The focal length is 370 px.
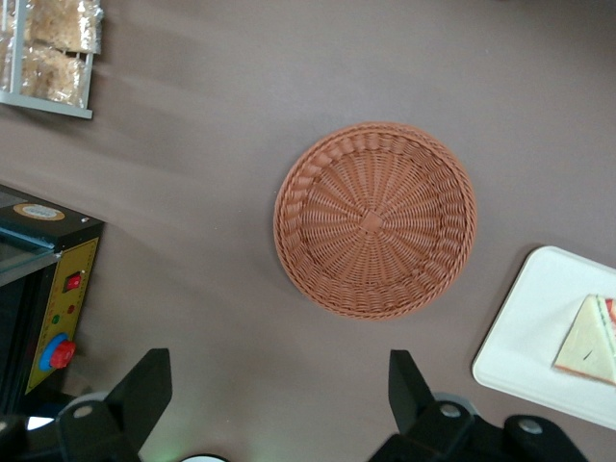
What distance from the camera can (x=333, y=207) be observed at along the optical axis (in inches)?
22.79

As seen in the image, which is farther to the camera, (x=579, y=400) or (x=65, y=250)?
(x=579, y=400)

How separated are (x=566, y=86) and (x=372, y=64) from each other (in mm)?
293

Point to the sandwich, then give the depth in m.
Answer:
(589, 339), 0.610 m

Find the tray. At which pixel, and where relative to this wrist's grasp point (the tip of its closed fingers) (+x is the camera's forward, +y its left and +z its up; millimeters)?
[525, 347], offset (479, -383, -141)

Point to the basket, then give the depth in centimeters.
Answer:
[375, 219], 58.2 centimeters

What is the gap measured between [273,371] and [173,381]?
7.05 inches

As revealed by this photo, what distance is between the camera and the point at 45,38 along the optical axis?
0.504 meters

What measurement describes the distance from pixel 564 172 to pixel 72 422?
684mm

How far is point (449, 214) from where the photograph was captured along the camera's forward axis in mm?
565

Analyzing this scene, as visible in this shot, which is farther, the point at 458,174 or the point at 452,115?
the point at 452,115

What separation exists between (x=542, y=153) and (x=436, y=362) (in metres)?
0.383

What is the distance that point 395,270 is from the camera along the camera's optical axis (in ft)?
1.966

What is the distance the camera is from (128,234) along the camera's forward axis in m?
0.601

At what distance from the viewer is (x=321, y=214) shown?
0.581 m

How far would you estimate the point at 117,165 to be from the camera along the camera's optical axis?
57.8 cm

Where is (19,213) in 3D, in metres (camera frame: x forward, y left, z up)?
(0.504, 0.395, 0.031)

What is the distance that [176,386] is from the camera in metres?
0.660

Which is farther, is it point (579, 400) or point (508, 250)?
point (579, 400)

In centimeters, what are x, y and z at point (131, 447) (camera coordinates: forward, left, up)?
(8.5, 4.1, -4.9)
